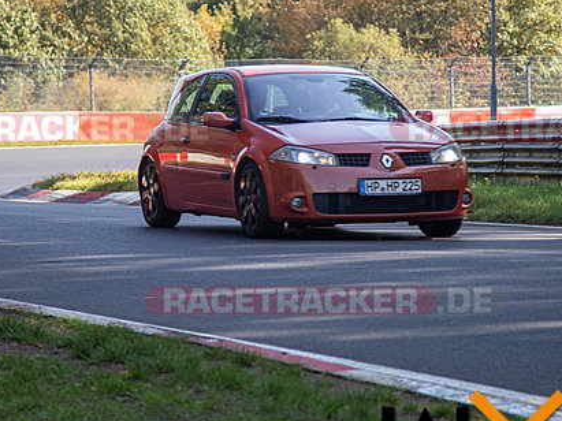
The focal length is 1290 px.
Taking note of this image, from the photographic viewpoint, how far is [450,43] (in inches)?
2737

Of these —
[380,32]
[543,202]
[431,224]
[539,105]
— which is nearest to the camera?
[431,224]

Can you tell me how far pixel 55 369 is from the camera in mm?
6089

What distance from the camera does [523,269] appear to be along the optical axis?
933 cm

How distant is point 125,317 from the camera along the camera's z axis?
7.80 m

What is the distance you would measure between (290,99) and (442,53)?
5805 cm

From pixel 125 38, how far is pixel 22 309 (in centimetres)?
6291

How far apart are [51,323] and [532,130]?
11627 millimetres

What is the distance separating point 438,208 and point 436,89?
3304cm

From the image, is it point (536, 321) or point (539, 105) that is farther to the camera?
point (539, 105)

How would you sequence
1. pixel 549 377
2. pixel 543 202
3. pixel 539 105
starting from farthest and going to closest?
pixel 539 105 → pixel 543 202 → pixel 549 377

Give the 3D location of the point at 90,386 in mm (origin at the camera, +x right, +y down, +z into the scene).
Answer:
(-834, 771, 5739)

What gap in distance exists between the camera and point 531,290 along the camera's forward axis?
837cm

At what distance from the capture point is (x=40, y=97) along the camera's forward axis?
42286 millimetres

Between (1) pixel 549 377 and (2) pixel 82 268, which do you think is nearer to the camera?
(1) pixel 549 377

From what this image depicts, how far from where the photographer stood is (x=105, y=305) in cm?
833

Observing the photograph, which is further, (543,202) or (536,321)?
(543,202)

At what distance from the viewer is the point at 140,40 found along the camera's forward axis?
2746 inches

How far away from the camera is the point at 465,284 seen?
8637 millimetres

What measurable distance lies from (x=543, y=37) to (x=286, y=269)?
199ft

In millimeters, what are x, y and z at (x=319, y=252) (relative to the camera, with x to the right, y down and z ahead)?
(315, 342, 10647)

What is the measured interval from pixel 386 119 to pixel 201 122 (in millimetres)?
1976

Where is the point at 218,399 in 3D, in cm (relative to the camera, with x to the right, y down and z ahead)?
(-26, 78, 540)
